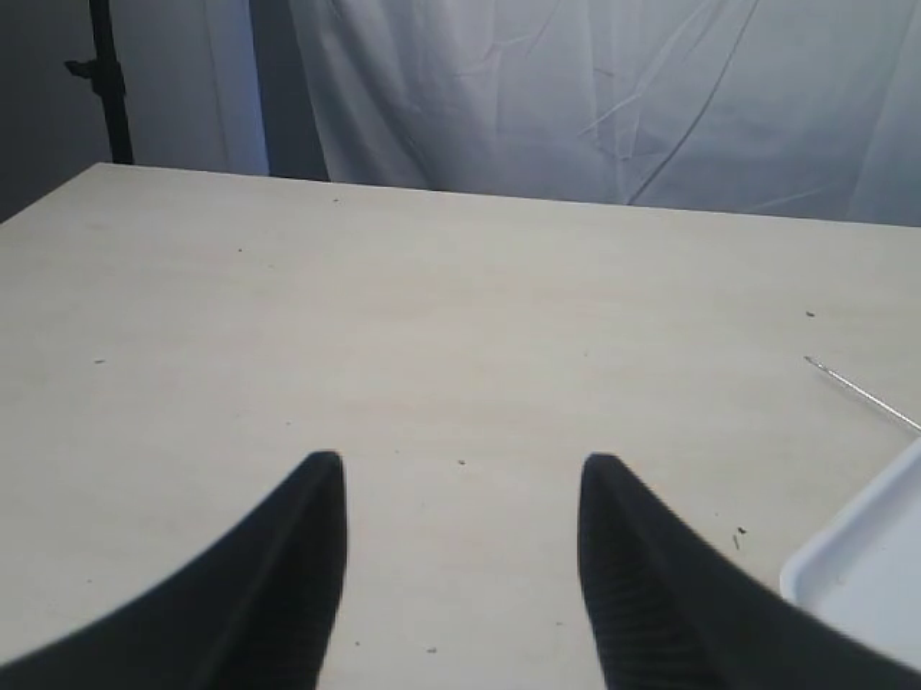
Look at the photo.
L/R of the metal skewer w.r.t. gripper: right
